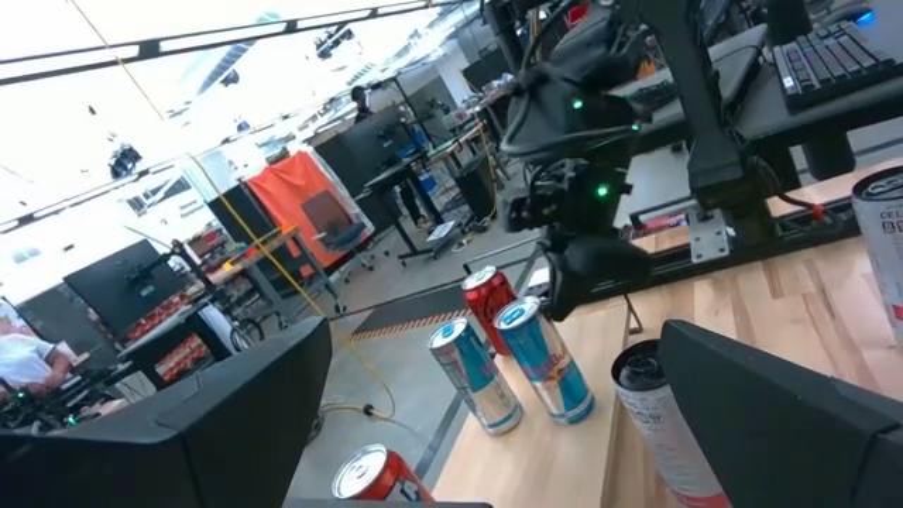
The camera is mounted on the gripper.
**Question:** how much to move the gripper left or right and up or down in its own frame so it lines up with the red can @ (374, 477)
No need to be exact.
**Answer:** 8 cm to the left and 24 cm down

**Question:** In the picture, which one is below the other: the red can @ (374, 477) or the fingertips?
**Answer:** the red can @ (374, 477)

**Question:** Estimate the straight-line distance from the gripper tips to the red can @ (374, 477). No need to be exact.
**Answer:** 31 cm

